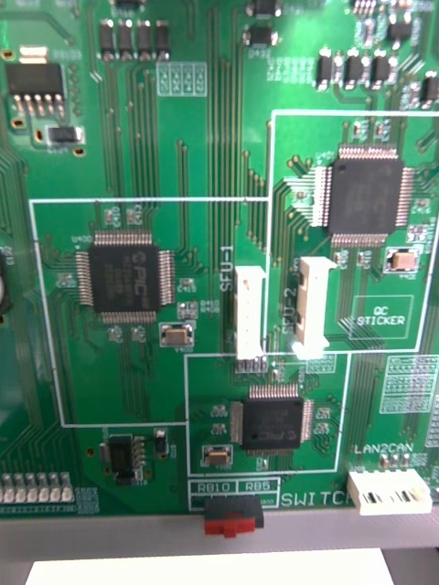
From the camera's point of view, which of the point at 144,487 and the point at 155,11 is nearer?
the point at 155,11

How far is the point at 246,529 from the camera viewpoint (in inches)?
2.33

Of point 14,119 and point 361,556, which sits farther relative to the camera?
point 361,556

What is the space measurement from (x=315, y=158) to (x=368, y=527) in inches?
2.67

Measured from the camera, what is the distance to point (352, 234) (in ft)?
0.166

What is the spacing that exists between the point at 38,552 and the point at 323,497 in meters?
0.054

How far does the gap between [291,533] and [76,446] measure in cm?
4.3

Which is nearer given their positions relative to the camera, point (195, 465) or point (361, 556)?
point (195, 465)

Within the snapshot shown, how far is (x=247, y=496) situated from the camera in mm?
64

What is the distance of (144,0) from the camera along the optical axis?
4.2cm

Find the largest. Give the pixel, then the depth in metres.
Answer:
[367,196], 0.049 metres

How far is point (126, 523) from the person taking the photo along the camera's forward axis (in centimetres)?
6.5

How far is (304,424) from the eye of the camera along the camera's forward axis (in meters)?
0.060

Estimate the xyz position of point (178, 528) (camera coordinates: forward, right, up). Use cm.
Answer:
(6.6, -0.7, -4.4)

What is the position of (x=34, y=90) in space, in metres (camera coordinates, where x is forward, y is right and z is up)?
(0.044, -0.022, 0.025)

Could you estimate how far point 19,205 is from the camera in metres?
0.048

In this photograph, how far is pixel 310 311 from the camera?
5.1 centimetres

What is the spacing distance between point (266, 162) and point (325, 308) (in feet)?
0.075
